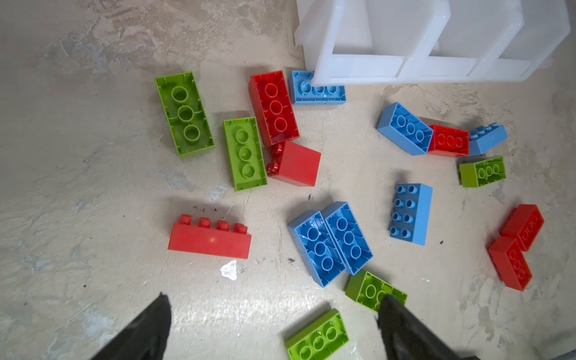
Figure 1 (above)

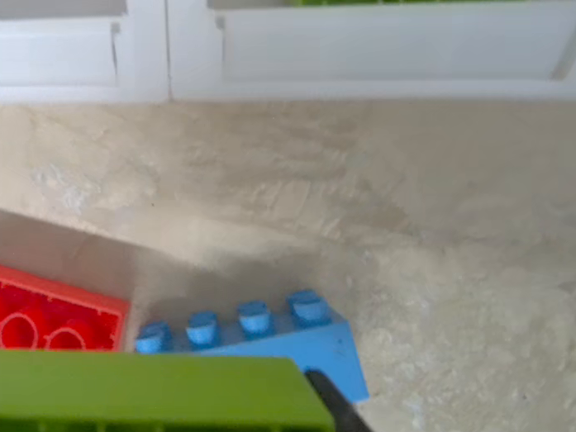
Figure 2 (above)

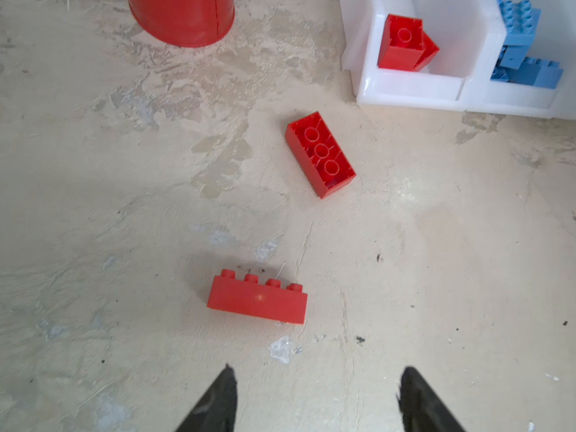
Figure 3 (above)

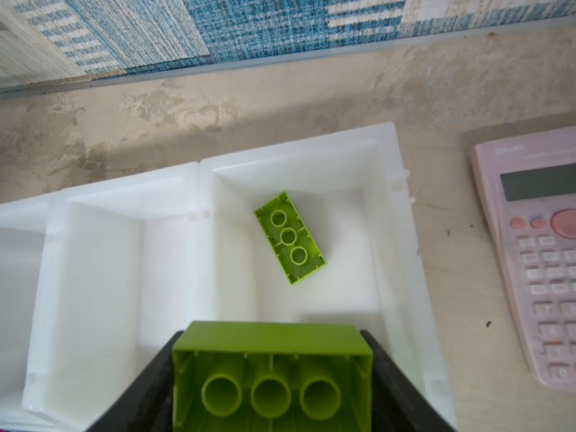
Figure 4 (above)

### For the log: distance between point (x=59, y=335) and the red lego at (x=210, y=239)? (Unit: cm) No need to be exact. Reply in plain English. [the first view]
The distance is about 13 cm.

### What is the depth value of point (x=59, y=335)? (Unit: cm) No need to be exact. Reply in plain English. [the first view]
It's about 17 cm away.

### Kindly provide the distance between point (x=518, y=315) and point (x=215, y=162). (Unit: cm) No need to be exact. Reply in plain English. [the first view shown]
The distance is about 50 cm.

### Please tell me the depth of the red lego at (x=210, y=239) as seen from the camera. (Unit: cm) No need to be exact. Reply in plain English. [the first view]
About 18 cm from the camera.

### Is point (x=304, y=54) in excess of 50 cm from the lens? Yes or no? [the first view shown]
no

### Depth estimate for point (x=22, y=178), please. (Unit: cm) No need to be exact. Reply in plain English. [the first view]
That's 16 cm.

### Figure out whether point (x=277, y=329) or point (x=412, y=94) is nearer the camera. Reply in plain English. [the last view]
That's point (x=277, y=329).

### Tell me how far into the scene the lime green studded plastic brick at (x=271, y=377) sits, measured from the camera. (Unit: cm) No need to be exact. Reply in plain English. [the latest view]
Looks like 8 cm.

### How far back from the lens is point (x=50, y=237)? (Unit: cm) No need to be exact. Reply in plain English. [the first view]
17 cm.

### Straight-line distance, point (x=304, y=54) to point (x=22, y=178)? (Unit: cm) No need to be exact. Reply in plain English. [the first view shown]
roughly 27 cm

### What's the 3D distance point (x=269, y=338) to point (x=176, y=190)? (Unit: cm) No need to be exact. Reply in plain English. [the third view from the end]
I get 6 cm.

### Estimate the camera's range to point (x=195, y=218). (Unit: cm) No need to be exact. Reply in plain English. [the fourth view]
Its depth is about 15 cm.

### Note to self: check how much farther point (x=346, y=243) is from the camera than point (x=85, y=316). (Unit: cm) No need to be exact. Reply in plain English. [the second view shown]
3 cm behind.

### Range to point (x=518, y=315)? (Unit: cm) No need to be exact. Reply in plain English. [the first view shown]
I'd say 38 cm.

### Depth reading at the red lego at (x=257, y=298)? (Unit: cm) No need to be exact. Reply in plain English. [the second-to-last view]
About 20 cm.

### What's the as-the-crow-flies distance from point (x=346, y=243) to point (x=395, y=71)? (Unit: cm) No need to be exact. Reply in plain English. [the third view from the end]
About 6 cm, straight-line.

